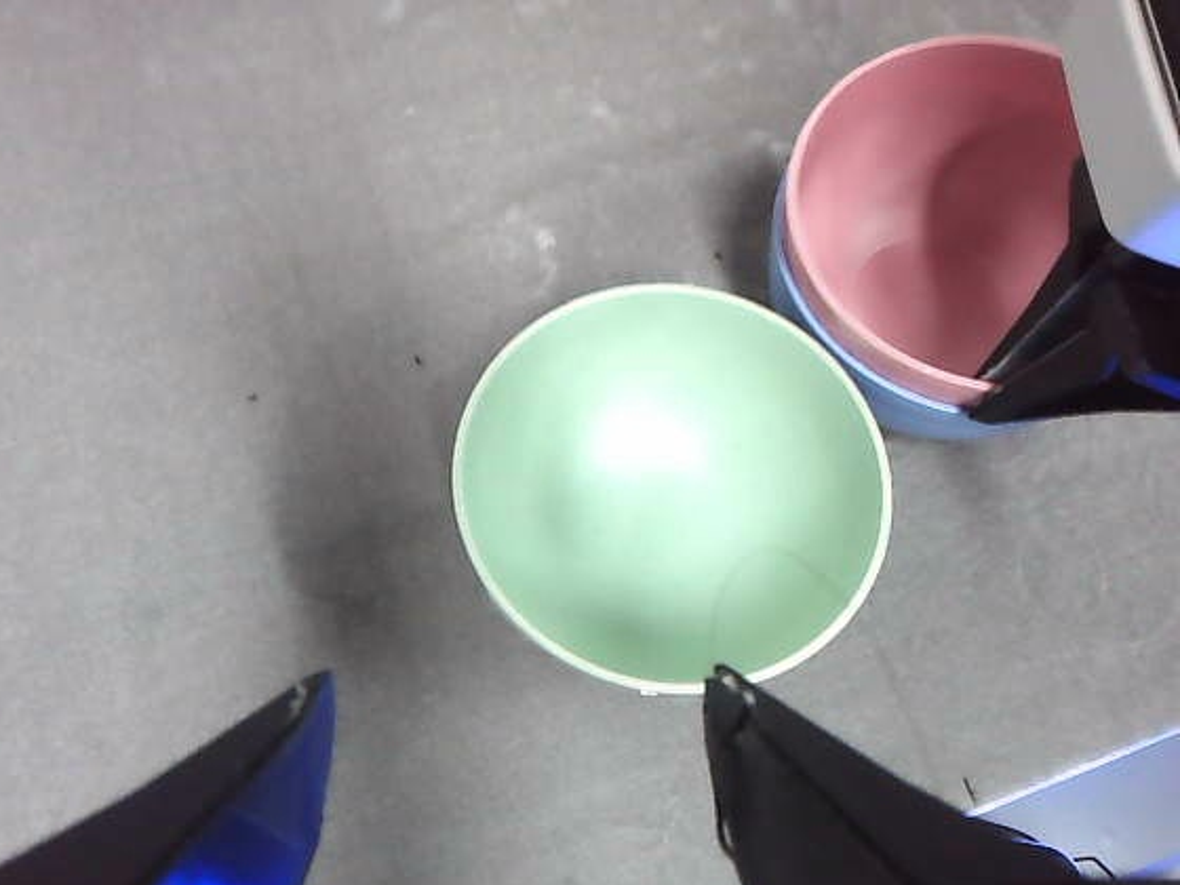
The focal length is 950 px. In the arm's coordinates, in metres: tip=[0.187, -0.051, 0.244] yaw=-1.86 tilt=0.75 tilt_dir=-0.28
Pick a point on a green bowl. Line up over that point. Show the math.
Green bowl: pixel (671, 473)
Spot straight below the gripper: (531, 827)
Error right in the image ≈ 0.059 m
Error up in the image ≈ 0.138 m
Image right, in the arm's axes = (cos(yaw), sin(yaw)) = (cos(-1.86), sin(-1.86)) = (-0.285, -0.958)
Image up, in the arm's axes = (-sin(yaw), cos(yaw)) = (0.958, -0.285)
Move = error right × image right + error up × image up = 0.059 × (-0.285, -0.958) + 0.138 × (0.958, -0.285) = (0.115, -0.096) m
New position = tip + move = (0.187, -0.051) + (0.115, -0.096) = (0.302, -0.147) m
Distance to move = √(0.115² + (-0.096)²) = 0.150 m
Already lined up (within 0.02 m)? 0.150 ≥ 0.02, so no
